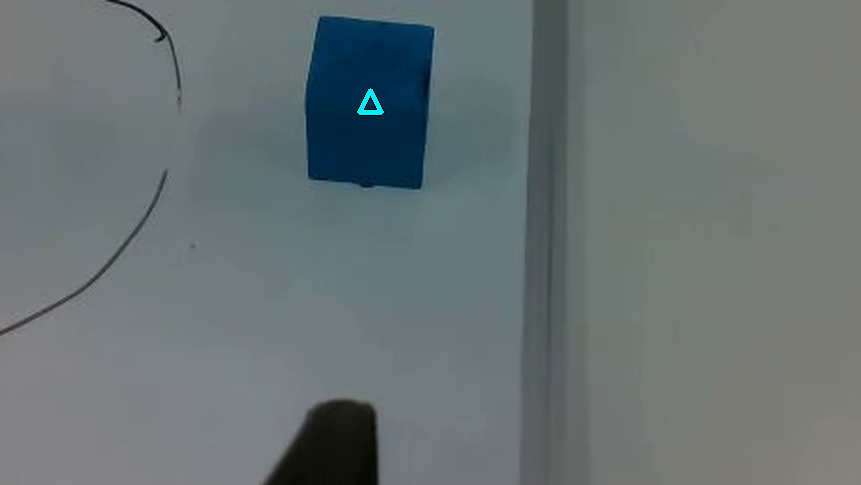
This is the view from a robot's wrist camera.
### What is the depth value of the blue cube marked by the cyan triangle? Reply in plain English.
I'd say 44.1 cm.

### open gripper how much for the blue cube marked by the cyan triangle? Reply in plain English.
Maybe 4.9 cm.

